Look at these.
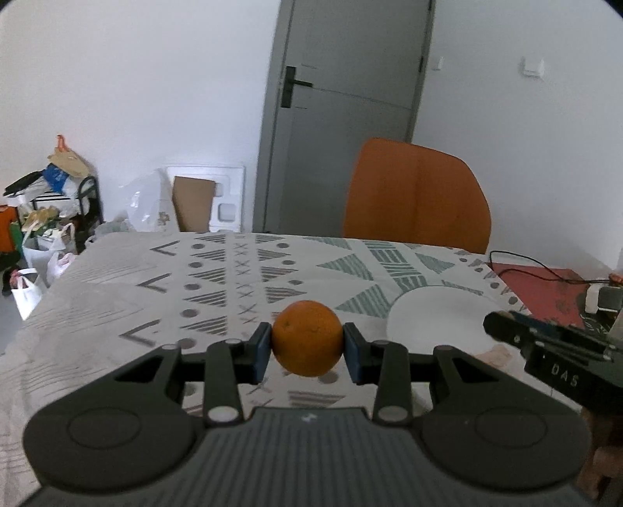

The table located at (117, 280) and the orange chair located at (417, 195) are seventy-three centimetres apart.
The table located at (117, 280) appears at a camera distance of thirty-one centimetres.
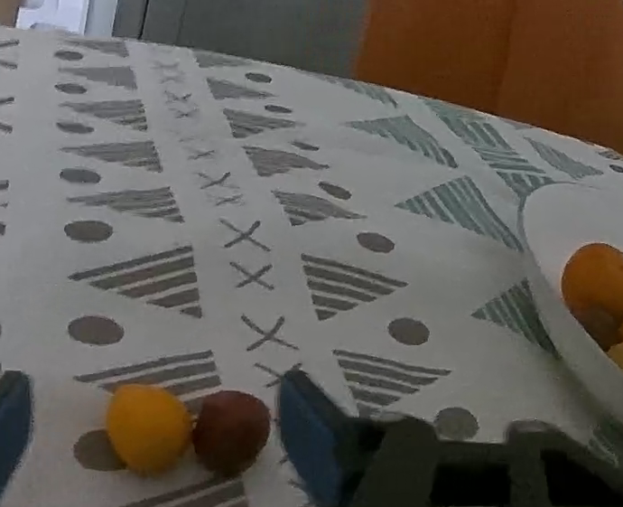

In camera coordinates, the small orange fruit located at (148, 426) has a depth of seventeen centimetres.
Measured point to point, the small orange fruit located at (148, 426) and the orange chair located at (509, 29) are seventy-seven centimetres apart.
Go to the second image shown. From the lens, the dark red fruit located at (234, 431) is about eighteen centimetres away.
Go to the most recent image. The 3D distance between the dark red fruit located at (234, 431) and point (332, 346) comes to eight centimetres.
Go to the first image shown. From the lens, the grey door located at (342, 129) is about one hundred fifty centimetres away.
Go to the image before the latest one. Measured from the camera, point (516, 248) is eighty-nine centimetres away.
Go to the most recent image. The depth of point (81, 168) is twenty-nine centimetres.
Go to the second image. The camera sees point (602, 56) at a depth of eighty-two centimetres.
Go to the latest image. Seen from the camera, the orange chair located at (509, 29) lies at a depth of eighty centimetres.
